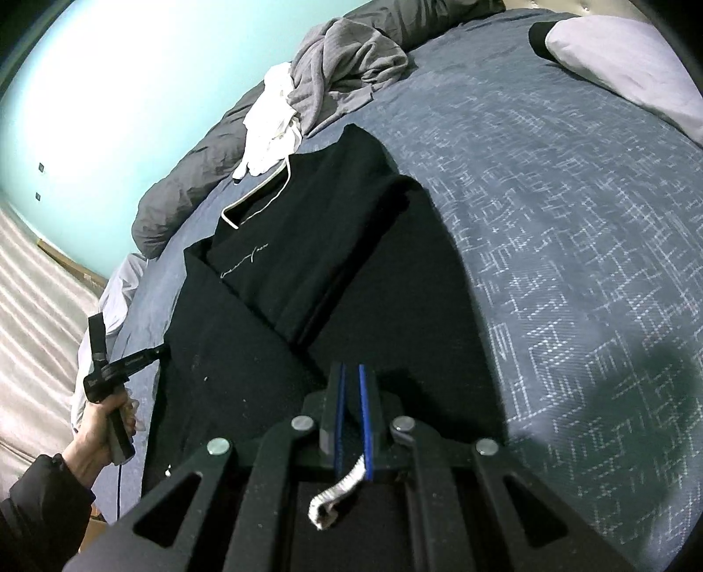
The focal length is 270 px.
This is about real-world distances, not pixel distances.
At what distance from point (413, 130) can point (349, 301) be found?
22.5 centimetres

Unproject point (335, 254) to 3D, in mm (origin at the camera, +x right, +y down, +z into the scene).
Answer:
(-12, -37, 201)

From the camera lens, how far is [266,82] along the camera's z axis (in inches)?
22.55

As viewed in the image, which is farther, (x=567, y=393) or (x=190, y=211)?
(x=190, y=211)

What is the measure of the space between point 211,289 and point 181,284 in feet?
0.88

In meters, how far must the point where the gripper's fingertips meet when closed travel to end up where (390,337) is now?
0.04

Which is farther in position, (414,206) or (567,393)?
(414,206)

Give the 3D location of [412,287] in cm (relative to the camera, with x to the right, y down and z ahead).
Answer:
(3.6, -1.0, 15.9)

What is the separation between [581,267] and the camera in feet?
0.32

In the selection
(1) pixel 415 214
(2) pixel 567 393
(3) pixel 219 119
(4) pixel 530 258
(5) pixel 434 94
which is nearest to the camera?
(2) pixel 567 393

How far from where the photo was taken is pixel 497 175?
16.1cm

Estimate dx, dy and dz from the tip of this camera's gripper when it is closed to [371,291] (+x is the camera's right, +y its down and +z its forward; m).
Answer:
(0.012, -0.044, 0.050)

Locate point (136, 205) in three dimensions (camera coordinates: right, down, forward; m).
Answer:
(-1.215, -0.556, 1.102)

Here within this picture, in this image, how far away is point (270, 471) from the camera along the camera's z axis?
0.06 m

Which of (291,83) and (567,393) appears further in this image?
(291,83)

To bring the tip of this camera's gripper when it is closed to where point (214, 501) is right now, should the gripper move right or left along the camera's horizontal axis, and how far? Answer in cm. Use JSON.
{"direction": "left", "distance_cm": 3.4}

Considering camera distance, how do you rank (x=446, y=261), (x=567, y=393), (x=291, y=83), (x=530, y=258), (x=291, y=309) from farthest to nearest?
(x=291, y=83) → (x=291, y=309) → (x=446, y=261) → (x=530, y=258) → (x=567, y=393)

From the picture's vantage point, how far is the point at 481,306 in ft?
0.43

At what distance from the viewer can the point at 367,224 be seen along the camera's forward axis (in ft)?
0.63

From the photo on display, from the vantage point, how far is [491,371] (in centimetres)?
11.0

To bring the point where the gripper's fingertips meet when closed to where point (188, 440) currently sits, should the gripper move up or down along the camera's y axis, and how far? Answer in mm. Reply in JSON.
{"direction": "down", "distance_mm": 115}

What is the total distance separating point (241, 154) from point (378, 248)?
827 mm

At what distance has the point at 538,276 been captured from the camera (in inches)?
4.50

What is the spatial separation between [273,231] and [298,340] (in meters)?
0.18

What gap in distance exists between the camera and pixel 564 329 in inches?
3.67

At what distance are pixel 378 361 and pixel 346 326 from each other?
4.0 cm

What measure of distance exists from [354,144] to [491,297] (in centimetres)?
25.4
